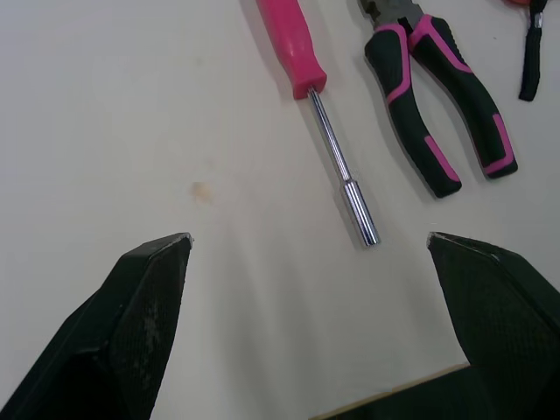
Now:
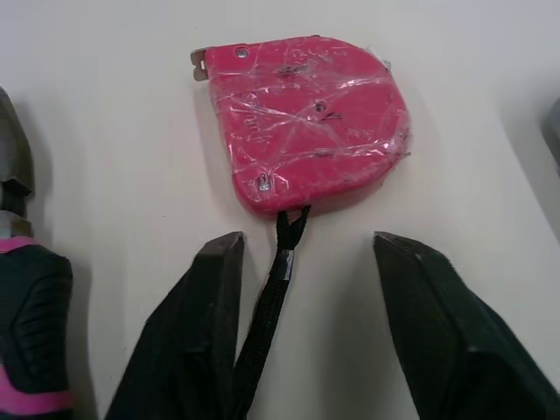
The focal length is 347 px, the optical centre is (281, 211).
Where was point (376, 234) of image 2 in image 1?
on the gripper
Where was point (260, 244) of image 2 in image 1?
[515, 24]
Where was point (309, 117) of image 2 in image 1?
out of view
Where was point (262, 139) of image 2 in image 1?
out of view
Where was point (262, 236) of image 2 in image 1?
[515, 20]
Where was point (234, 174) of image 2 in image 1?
out of view
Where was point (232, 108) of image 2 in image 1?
out of view
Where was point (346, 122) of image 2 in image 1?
out of view
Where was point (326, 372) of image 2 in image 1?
out of view
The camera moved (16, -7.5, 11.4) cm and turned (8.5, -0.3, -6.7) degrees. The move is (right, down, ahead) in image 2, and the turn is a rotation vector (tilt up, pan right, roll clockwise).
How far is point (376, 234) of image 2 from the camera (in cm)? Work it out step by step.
Match in image 1: it moves with the camera, so can't triangulate
Depth by eye: about 10.4 cm
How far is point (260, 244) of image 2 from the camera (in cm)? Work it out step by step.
Match in image 1: (515, 24)
Lens distortion: small
With the camera's turn undone = (515, 24) rotated by (-8.5, 0.3, 6.7) degrees = (520, 112)
Disparity in x = 520 - 260 = 260 px
Pixels from centre = 520 - 281 = 239 px
Depth = (focal length * move right - pixels from centre * move ahead) / disparity = (347 * 16 - 239 * 11.4) / 260 = (5552 - 2724.6) / 260 = 2827.4 / 260 = 10.9 cm
